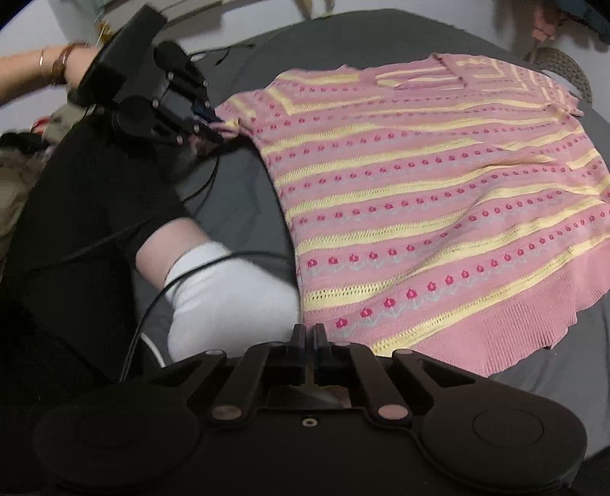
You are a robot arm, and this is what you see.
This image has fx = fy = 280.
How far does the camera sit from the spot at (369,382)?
roughly 69 millimeters
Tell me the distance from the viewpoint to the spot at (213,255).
roughly 236 millimeters
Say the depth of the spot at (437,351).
roughly 171 millimeters
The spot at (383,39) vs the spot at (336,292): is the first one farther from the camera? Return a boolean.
true
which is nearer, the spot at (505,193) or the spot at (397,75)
the spot at (505,193)
